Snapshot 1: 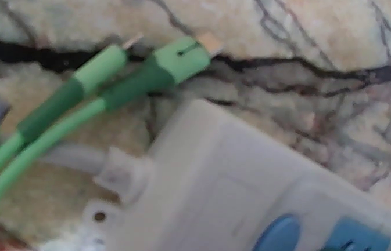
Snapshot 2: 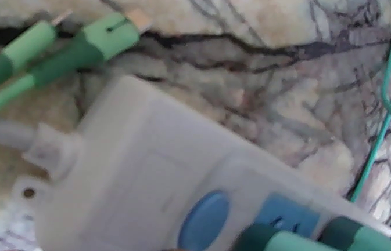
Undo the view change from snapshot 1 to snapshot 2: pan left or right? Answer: left
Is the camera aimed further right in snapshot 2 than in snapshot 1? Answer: yes
